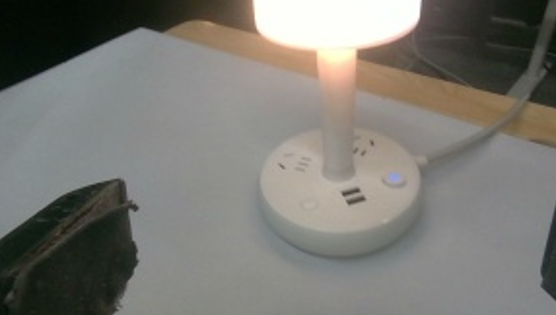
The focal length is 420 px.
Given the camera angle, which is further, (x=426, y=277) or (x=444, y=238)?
(x=444, y=238)

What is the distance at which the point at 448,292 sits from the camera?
252mm

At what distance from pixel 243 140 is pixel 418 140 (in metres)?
0.158

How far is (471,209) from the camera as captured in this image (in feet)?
0.995

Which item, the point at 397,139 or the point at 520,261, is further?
the point at 397,139

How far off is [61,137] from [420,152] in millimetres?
344

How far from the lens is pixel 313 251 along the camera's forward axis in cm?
27.8

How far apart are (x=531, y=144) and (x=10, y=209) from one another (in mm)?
438

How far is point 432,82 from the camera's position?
48.8 centimetres

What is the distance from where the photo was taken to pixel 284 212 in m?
0.279

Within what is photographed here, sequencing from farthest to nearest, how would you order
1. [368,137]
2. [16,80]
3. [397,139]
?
1. [16,80]
2. [397,139]
3. [368,137]

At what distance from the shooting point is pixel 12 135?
1.429 feet

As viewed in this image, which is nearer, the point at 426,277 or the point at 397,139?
the point at 426,277

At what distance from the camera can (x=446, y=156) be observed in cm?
34.2

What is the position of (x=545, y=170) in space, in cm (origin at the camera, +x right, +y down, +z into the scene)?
(21.3, 1.0, 32.7)

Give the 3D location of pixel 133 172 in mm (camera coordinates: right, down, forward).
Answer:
(-126, 13, 373)

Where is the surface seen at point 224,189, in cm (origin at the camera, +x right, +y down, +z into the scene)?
(-4.3, 2.6, 34.4)

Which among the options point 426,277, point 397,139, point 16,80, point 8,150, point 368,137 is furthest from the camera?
point 16,80

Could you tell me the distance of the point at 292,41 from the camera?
218 millimetres

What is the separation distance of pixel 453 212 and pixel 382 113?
0.138 metres

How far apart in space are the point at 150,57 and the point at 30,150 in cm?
20.1

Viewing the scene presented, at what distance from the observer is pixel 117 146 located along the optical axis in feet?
1.327

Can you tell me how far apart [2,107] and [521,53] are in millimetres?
2011
